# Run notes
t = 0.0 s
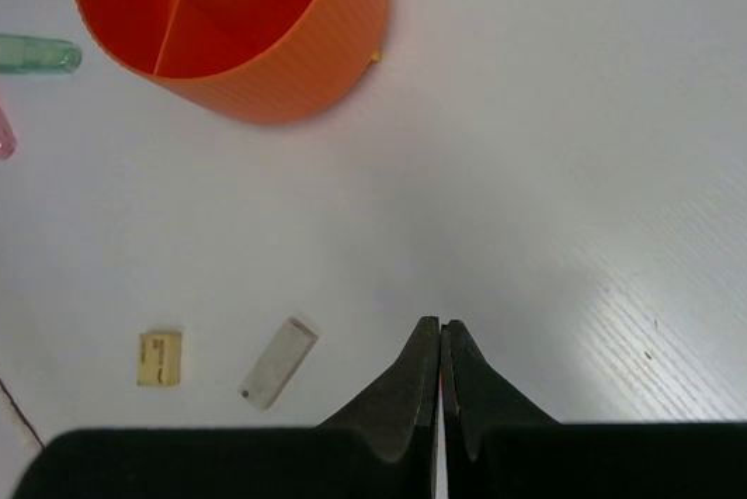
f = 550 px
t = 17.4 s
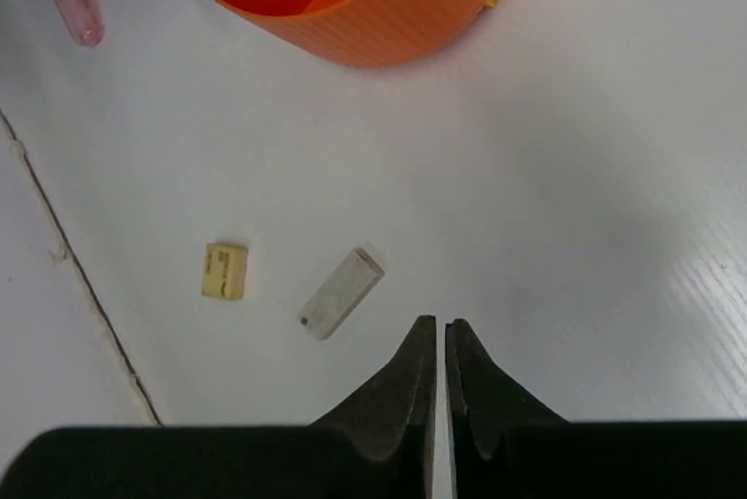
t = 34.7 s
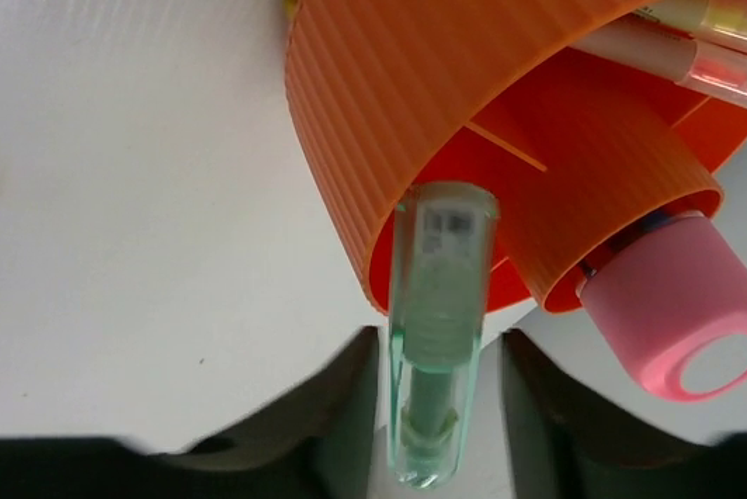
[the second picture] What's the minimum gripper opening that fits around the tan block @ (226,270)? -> 2.6cm.
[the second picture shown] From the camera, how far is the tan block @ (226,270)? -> 33.1cm.
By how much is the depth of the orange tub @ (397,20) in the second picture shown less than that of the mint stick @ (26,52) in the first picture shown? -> 15.7cm.
